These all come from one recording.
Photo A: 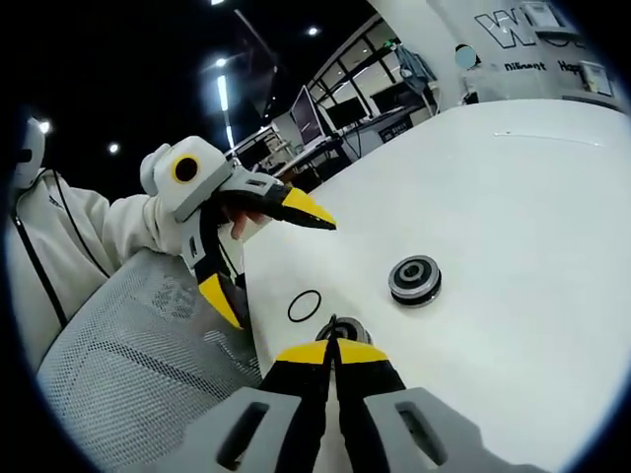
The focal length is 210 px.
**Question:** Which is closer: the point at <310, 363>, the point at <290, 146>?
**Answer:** The point at <310, 363> is in front.

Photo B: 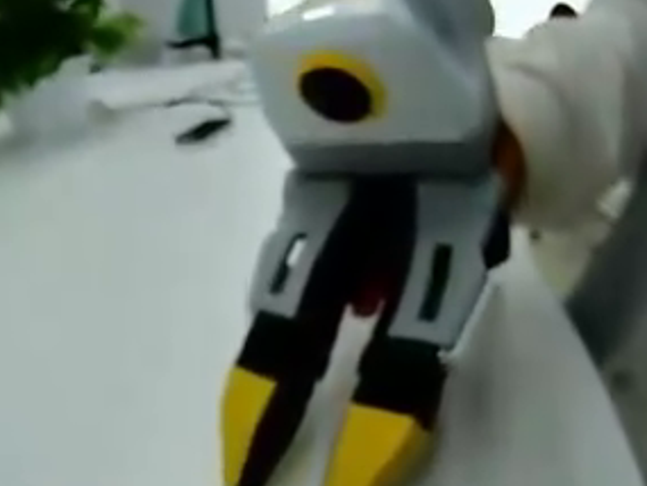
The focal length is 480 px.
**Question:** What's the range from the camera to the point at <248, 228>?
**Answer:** Looks like 0.35 m.

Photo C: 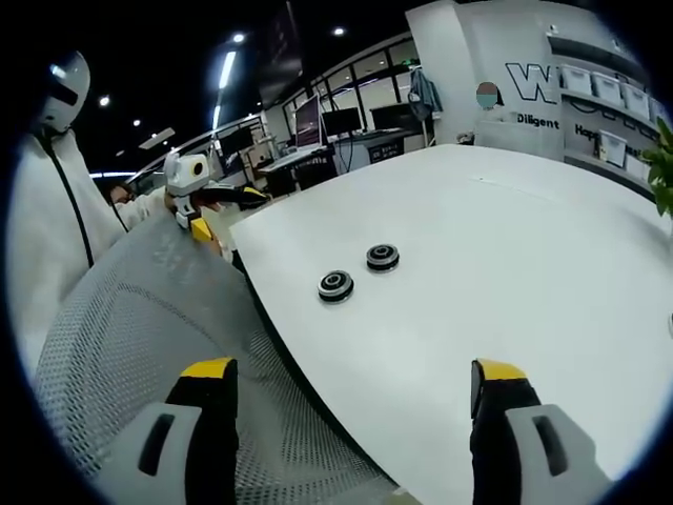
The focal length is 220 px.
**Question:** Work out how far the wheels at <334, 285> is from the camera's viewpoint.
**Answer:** 0.25 m.

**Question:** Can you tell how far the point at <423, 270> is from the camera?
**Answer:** Around 0.27 m.

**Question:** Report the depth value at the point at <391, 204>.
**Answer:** Estimated at 0.46 m.

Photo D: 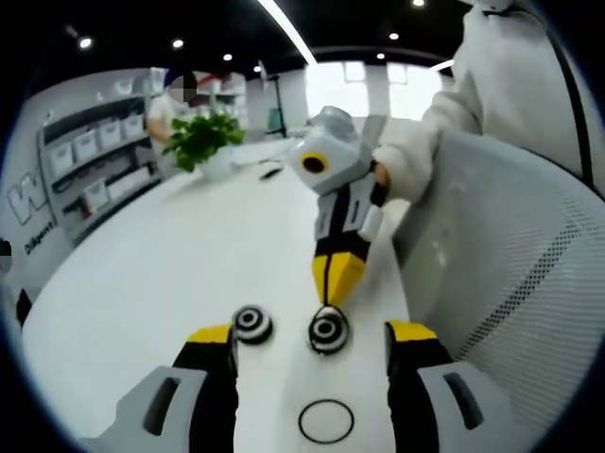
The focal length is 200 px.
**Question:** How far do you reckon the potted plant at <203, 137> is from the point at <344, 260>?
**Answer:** roughly 0.73 m

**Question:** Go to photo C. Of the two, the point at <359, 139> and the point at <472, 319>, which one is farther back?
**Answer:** The point at <359, 139>, by depth.

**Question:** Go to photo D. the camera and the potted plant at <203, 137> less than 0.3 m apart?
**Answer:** nope

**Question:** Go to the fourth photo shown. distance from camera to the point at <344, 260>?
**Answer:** 0.17 m from the camera.

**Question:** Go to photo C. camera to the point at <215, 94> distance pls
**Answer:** Close to 2.88 m.

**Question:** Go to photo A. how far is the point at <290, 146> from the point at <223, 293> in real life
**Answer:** Around 4.84 m, point to point.

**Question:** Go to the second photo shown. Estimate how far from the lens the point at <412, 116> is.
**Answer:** I'd say 0.14 m.

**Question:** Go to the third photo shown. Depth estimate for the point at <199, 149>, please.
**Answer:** The camera is 4.03 m from the point at <199, 149>.

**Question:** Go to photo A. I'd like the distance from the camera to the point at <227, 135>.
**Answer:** It's about 4.23 m away.

